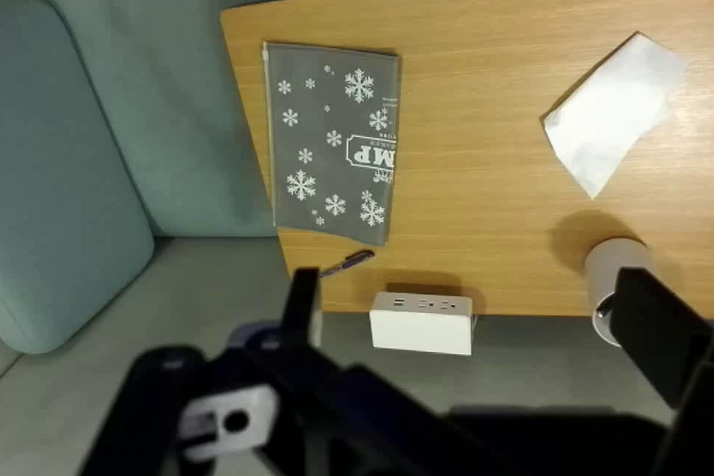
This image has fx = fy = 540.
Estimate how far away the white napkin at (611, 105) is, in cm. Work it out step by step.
Actual span ≈ 9.7 cm
Edge pixels: (583, 82), (644, 133)
Apparent span = sqrt((644 - 583)^2 + (133 - 82)^2) = 80 px
Distance = focal length * actual span / apparent span = 540 * 9.7 / 80 = 65.5 cm
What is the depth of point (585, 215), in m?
0.713
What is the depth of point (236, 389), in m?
0.111
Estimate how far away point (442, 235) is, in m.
0.773
